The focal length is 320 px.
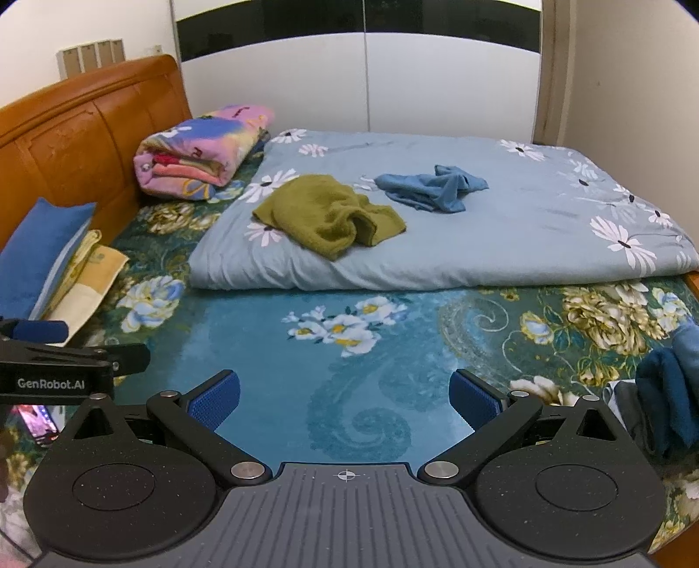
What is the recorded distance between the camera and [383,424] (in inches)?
18.68

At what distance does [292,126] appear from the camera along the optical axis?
5.783ft

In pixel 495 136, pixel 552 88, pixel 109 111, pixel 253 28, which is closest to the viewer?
pixel 109 111

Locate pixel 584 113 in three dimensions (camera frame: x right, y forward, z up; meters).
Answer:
(2.404, 2.216, 1.872)

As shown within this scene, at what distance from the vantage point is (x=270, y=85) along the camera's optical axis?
1.579 m

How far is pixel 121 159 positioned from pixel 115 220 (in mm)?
246

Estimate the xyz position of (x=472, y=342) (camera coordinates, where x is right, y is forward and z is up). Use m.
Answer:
(0.236, 0.574, -0.082)

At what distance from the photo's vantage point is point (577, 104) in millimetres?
2289

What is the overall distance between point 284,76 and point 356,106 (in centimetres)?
46.8

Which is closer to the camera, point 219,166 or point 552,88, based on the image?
point 219,166

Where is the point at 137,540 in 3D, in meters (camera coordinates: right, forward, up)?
(-0.033, 0.032, -0.038)

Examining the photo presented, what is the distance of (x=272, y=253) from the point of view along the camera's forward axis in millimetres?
701

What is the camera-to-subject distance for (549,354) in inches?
20.82

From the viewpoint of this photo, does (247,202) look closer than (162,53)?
Yes

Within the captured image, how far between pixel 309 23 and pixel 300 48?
0.165m

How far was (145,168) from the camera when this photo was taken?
1027mm

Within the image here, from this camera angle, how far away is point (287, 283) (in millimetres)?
694

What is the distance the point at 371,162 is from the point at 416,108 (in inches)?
33.85

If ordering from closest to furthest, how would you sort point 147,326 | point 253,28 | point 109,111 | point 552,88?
point 147,326 → point 109,111 → point 253,28 → point 552,88

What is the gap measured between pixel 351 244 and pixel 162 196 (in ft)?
2.849

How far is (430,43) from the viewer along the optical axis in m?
1.363

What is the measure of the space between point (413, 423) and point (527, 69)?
207.7 cm

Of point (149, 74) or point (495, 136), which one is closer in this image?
point (149, 74)
